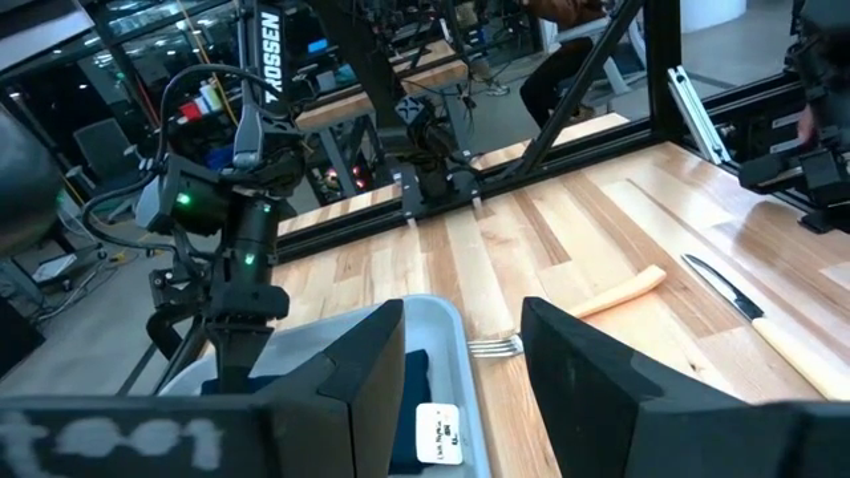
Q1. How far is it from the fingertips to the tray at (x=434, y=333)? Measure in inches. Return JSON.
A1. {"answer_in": 13.9}

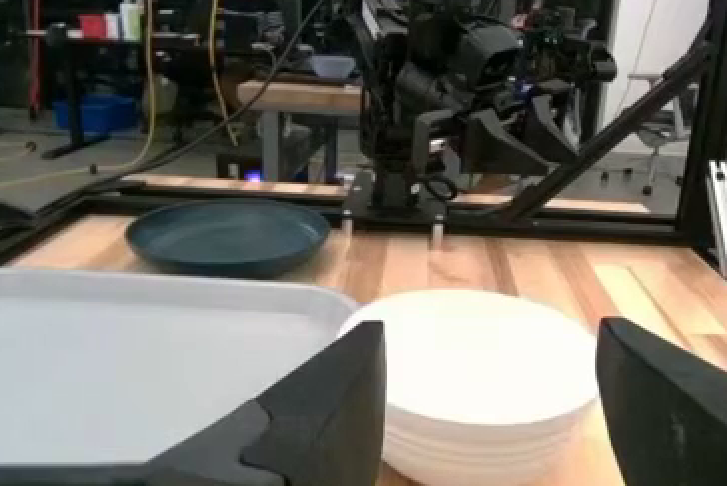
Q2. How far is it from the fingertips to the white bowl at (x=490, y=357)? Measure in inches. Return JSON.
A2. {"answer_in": 12.0}

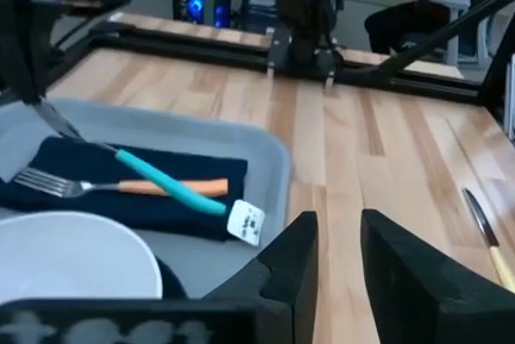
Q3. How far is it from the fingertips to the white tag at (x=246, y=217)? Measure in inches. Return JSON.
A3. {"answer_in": 11.6}

